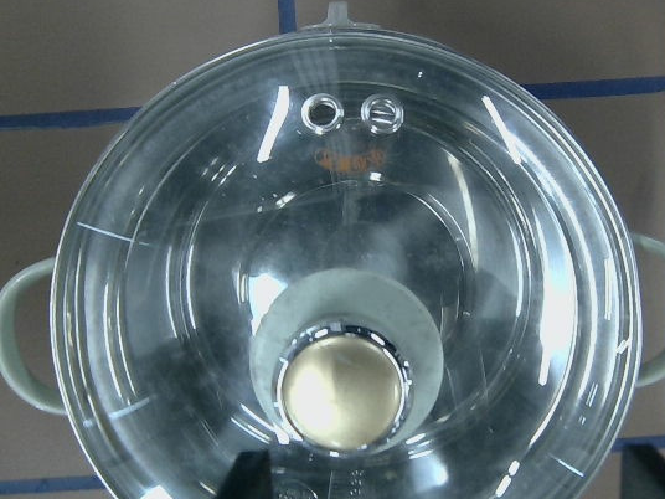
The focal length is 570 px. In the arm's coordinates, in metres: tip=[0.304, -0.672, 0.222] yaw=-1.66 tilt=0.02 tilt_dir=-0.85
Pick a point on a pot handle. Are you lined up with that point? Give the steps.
Pot handle: pixel (45, 399)
Spot straight below the gripper: (431, 404)
Offset right in the picture ≈ -0.166 m
Offset up in the picture ≈ -0.010 m
Picture right, in the arm's axes = (cos(yaw), sin(yaw)) = (cos(-1.66), sin(-1.66)) = (-0.089, -0.996)
Picture up, in the arm's axes = (-sin(yaw), cos(yaw)) = (0.996, -0.089)
Move = offset right × picture right + offset up × picture up = -0.166 × (-0.089, -0.996) + (-0.010) × (0.996, -0.089) = (0.005, 0.166) m
Target = tip + move = (0.304, -0.672) + (0.005, 0.166) = (0.309, -0.506) m
Distance to move = √(0.005² + 0.166²) = 0.166 m
Lined up (within 0.02 m)? 0.166 ≥ 0.02, so no
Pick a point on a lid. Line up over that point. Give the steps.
Lid: pixel (329, 330)
Spot straight below the gripper: (431, 404)
Offset right in the picture ≈ -0.033 m
Offset up in the picture ≈ 0.033 m
Picture right, in the arm's axes = (cos(yaw), sin(yaw)) = (cos(-1.66), sin(-1.66)) = (-0.089, -0.996)
Picture up, in the arm's axes = (-sin(yaw), cos(yaw)) = (0.996, -0.089)
Move = offset right × picture right + offset up × picture up = -0.033 × (-0.089, -0.996) + 0.033 × (0.996, -0.089) = (0.036, 0.030) m
Target = tip + move = (0.304, -0.672) + (0.036, 0.030) = (0.340, -0.642) m
Distance to move = √(0.036² + 0.030²) = 0.047 m
Already lined up (within 0.02 m)? 0.047 ≥ 0.02, so no
